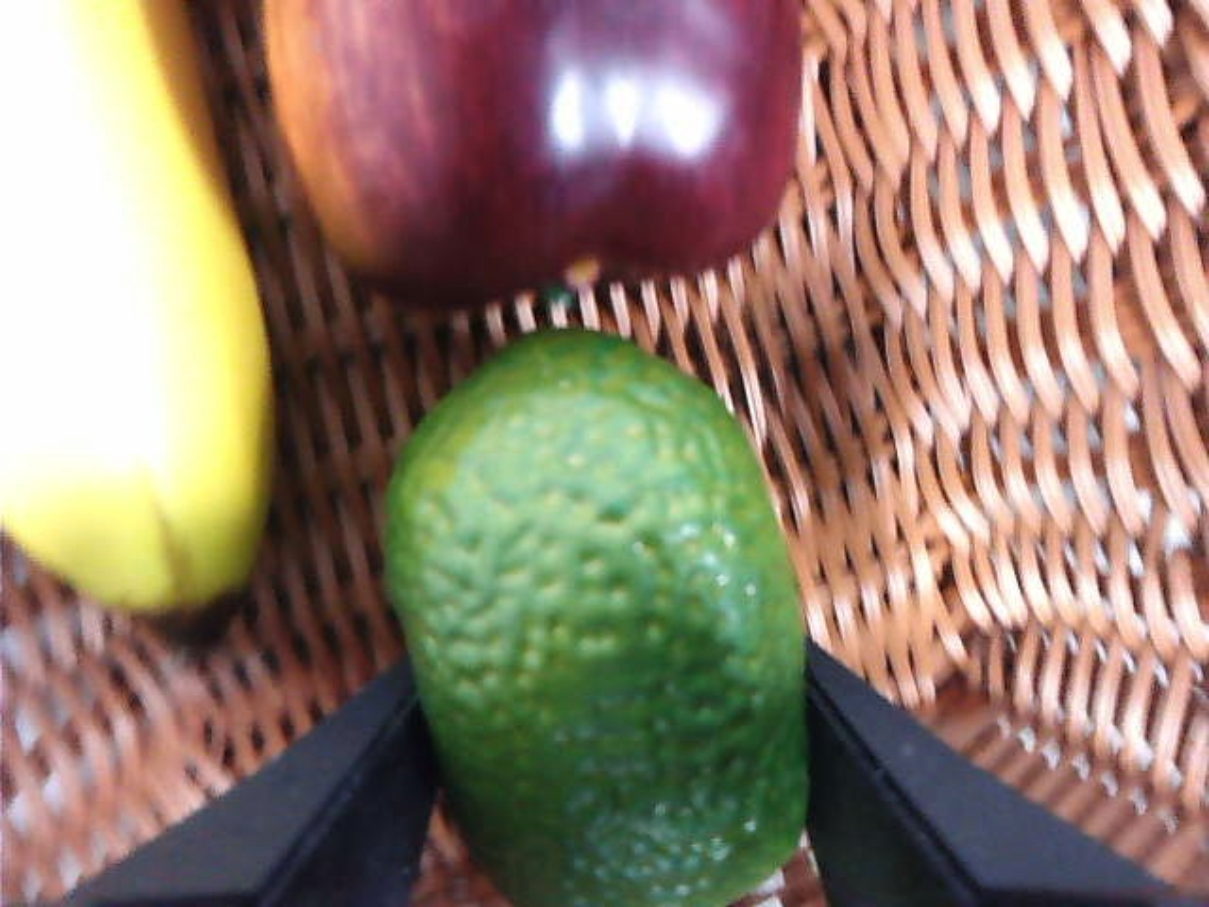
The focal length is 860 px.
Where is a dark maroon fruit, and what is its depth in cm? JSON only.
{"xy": [550, 133], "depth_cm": 8.7}
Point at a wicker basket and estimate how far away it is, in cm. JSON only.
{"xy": [983, 378], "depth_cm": 13.8}
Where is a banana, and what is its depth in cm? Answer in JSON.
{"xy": [114, 322], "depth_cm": 10.1}
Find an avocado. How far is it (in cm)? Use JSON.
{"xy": [595, 626], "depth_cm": 8.2}
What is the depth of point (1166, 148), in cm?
10.6
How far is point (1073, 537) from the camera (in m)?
0.135
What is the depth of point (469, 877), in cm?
14.9
